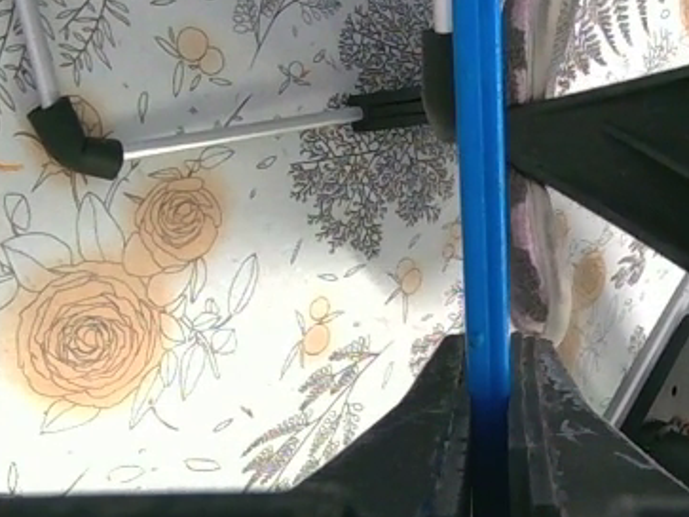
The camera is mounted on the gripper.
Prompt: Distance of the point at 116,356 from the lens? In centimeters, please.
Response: 25.3

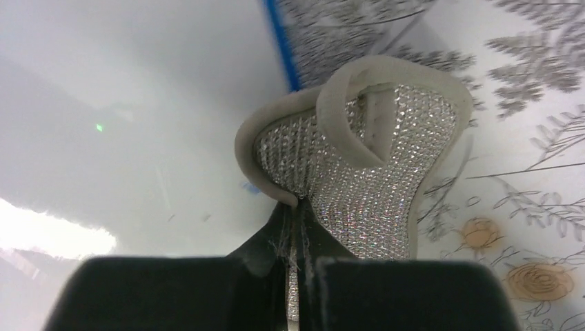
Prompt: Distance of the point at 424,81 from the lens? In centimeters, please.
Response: 12.7

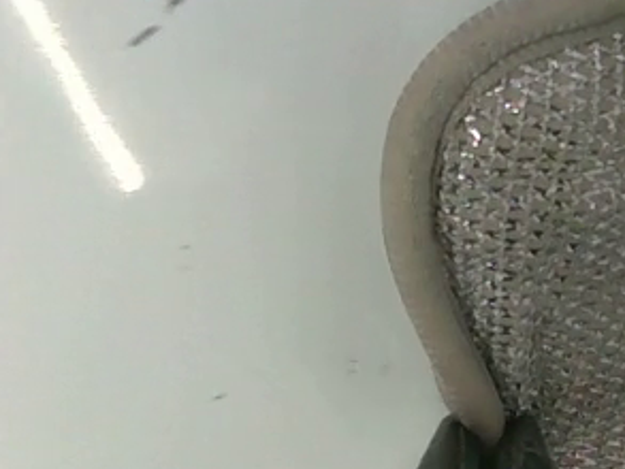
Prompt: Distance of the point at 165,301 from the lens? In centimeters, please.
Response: 15.0

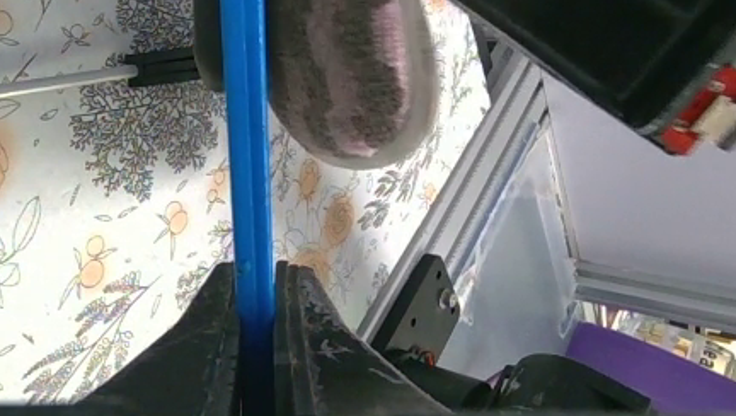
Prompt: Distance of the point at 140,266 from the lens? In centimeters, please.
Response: 29.7

